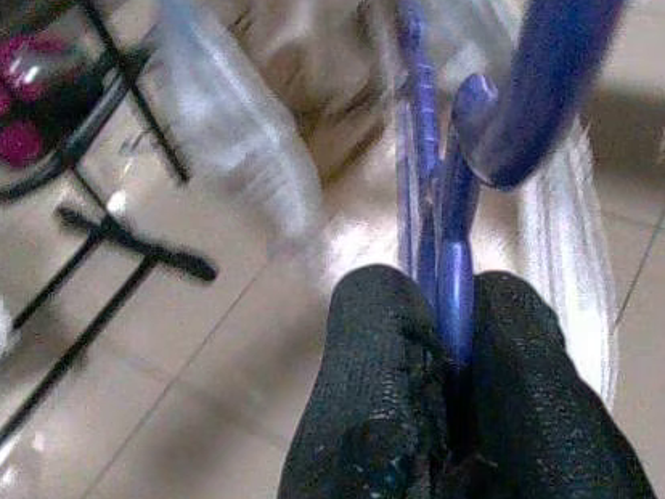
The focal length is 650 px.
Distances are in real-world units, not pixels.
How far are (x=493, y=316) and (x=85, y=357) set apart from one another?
1.110 meters

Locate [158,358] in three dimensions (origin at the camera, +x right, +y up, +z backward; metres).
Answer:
(-0.273, -0.171, -1.049)

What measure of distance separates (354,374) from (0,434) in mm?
1130

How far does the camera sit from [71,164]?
1.073 m

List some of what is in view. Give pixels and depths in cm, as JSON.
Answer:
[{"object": "hook", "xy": [566, 16], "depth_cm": 5.1}]

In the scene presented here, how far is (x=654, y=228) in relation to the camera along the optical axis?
0.970 meters

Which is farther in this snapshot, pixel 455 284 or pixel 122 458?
pixel 122 458

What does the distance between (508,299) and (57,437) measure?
3.503 ft

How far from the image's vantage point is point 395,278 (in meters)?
0.082

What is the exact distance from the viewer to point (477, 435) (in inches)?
2.69

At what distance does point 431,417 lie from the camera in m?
0.065

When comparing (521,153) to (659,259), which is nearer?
(521,153)

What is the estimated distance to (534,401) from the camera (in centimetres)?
6.3

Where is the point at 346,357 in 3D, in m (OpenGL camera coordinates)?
(0.002, -0.011, -0.069)

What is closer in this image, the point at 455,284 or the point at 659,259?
the point at 455,284

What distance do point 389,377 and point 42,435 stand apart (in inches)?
42.89

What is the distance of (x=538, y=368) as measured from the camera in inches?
2.66

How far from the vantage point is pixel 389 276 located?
8.1 centimetres
